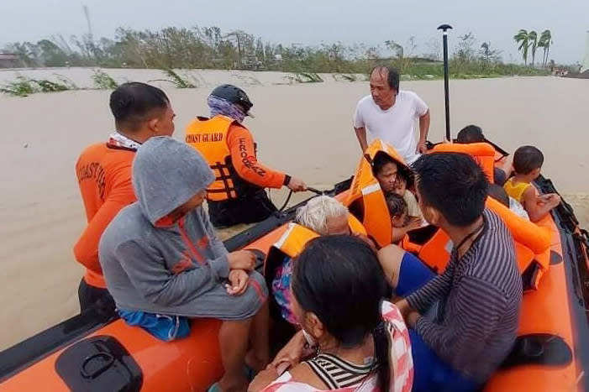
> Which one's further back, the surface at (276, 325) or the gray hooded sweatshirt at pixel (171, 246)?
The surface at (276, 325) is farther.
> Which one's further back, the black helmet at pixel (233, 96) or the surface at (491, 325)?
The black helmet at pixel (233, 96) is farther.
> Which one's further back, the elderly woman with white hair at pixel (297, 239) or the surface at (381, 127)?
The surface at (381, 127) is farther.
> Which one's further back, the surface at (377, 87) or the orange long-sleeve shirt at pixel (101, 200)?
The surface at (377, 87) is farther.
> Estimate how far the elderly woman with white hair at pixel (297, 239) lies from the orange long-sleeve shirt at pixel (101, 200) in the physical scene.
Straight line: 0.908 m.
